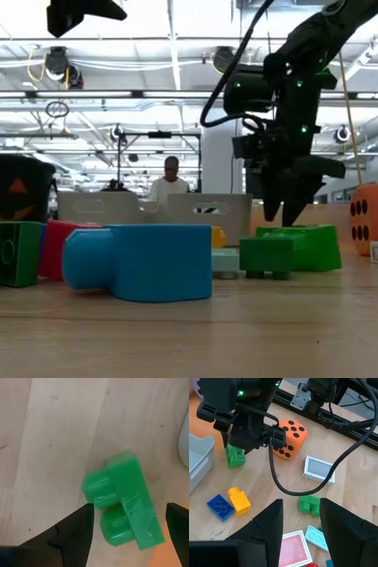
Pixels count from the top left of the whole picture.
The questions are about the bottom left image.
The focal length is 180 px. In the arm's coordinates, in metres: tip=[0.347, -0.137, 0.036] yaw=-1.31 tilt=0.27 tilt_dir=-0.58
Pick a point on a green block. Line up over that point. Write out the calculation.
Green block: pixel (125, 503)
Where the gripper would land: (127, 507)
Offset right in the image ~ -0.001 m
Offset up in the image ~ 0.002 m
Image right, in the arm's axes = (cos(yaw), sin(yaw)) = (cos(-1.31), sin(-1.31)) = (0.258, -0.966)
Image up, in the arm's axes = (-sin(yaw), cos(yaw)) = (0.966, 0.258)
Move = offset right * image right + offset up * image up = -0.001 * (0.258, -0.966) + 0.002 * (0.966, 0.258) = (0.002, 0.001) m
New position = tip + move = (0.347, -0.137) + (0.002, 0.001) = (0.349, -0.136) m
Length of the move = sqrt(0.002**2 + 0.001**2) = 0.002 m
Lined up already (within 0.02 m)? 0.002 < 0.02, so yes
